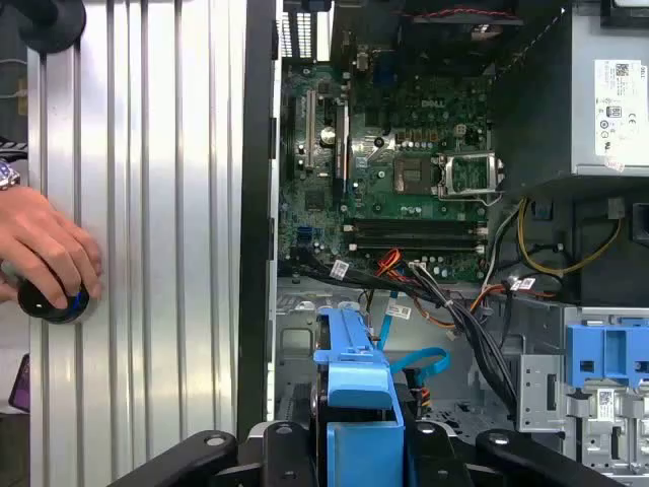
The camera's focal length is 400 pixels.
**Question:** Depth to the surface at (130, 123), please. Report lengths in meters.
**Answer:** 0.47

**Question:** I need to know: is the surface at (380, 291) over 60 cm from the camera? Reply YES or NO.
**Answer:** NO

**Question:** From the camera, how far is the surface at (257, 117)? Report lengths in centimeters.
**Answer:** 30

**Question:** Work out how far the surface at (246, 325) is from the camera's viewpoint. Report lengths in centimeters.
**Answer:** 29

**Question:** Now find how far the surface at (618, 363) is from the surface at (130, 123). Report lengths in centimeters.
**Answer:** 53

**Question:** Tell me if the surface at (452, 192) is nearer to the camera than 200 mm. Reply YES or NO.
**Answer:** NO

